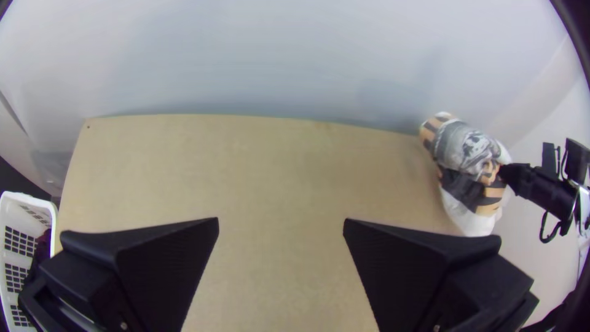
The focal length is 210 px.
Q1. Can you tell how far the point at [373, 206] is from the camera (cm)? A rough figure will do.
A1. around 41cm

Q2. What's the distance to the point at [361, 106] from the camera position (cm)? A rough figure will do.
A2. around 49cm

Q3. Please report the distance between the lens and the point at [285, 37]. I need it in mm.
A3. around 313mm

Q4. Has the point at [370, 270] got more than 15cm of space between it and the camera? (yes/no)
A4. no

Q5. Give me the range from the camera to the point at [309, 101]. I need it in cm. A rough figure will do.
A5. around 46cm

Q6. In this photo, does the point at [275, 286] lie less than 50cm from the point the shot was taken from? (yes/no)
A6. yes

